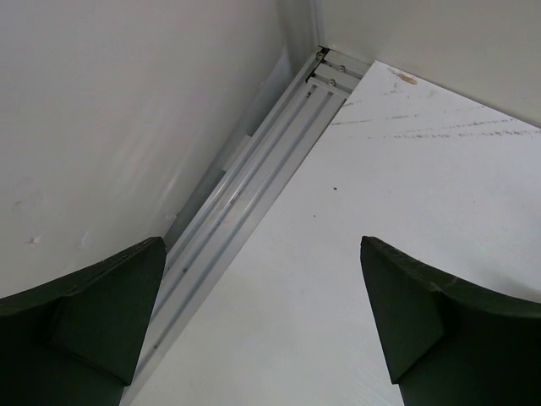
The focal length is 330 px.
pixel 3,286–the aluminium rail at 245,195 distance: 302 mm
pixel 405,94 z-depth: 480 mm
estimated depth of pixel 100,96: 322 mm
lens-to-pixel 518,150 distance: 427 mm
d(pixel 518,64, pixel 518,150): 110 mm
